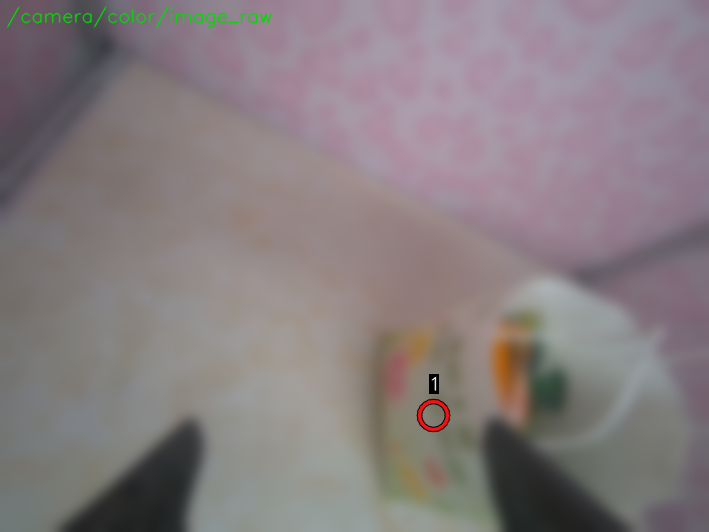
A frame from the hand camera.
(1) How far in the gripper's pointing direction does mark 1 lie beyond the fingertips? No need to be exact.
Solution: 122 millimetres
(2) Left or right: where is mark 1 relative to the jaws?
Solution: right
